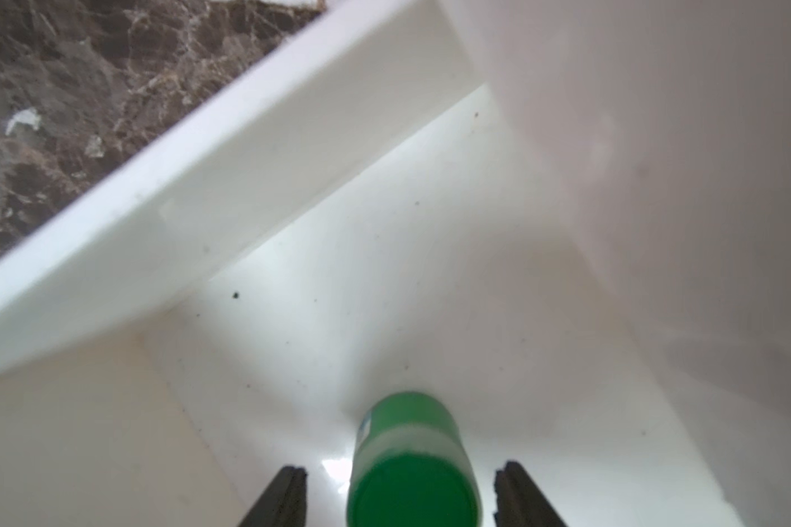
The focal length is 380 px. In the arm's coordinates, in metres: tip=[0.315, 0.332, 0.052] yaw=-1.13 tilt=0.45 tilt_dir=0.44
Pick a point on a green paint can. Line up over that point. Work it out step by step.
Green paint can: at (410, 517)
Going straight down, the gripper lands at: (397, 487)
Error right in the picture ≈ 0.003 m
Error up in the picture ≈ 0.001 m
Picture right, in the arm's axes = (cos(yaw), sin(yaw)) = (cos(-1.13), sin(-1.13)) = (0.427, -0.904)
Picture up, in the arm's axes = (-sin(yaw), cos(yaw)) = (0.904, 0.427)
Move = error right × picture right + error up × picture up = 0.003 × (0.427, -0.904) + 0.001 × (0.904, 0.427) = (0.002, -0.002) m
New position = tip + move = (0.315, 0.332) + (0.002, -0.002) = (0.317, 0.330) m
Distance to move = √(0.002² + (-0.002)²) = 0.003 m
Lined up before moving (within 0.02 m)? 0.003 < 0.02, so yes
